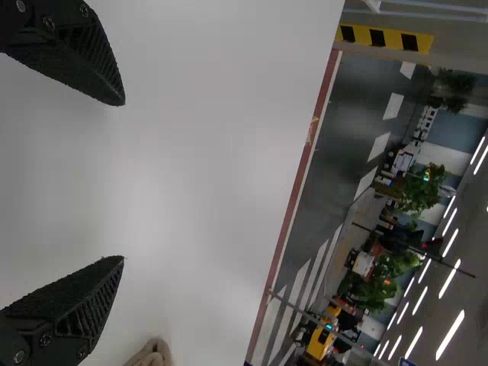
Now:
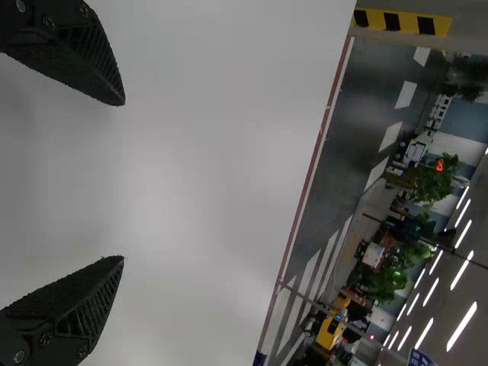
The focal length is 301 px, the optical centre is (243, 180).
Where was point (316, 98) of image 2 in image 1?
[300, 115]
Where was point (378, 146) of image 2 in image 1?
[367, 156]
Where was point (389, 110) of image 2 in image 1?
[377, 122]
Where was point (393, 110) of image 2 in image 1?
[381, 121]
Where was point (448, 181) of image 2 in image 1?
[435, 190]
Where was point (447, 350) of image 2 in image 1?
[436, 359]
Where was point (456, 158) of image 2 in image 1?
[442, 168]
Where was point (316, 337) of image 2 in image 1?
[306, 347]
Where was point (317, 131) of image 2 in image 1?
[302, 146]
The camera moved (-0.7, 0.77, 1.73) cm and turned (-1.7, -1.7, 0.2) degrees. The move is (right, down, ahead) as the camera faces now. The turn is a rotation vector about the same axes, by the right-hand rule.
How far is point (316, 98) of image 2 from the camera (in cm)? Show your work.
Same point in image 1: (300, 115)
Lens distortion: small
Without the rotation = (300, 115) rotated by (1.7, 1.7, -0.2) degrees = (309, 105)
Shift in x = 309 - 316 = -7 px, too small to triangulate
Estimated depth ≈ 50.6 cm
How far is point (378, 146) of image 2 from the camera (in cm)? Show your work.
Same point in image 1: (367, 156)
Lens distortion: small
Without the rotation = (367, 156) rotated by (1.7, 1.7, -0.2) degrees = (378, 146)
Shift in x = 378 - 378 = 0 px, too small to triangulate
Estimated depth ≈ 604.7 cm
